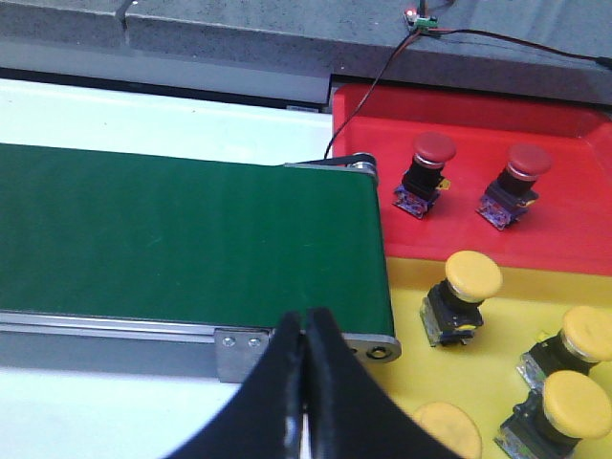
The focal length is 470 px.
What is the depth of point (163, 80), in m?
0.550
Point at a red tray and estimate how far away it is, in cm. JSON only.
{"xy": [564, 233], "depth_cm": 45.3}
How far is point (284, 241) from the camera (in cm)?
33.1
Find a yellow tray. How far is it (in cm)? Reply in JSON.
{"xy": [474, 377], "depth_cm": 34.6}
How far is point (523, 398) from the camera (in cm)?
33.8
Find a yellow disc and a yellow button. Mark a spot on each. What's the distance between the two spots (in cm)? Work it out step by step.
Yellow disc: at (474, 276), depth: about 31.2 cm
Yellow button: at (577, 405), depth: about 25.9 cm
Gap across the image: about 7.4 cm
Depth gap = 31.2 - 25.9 = 5.3 cm
Total distance = sqrt(gap across the image^2 + depth gap^2) = sqrt(7.4^2 + 5.3^2) = 9.1 cm
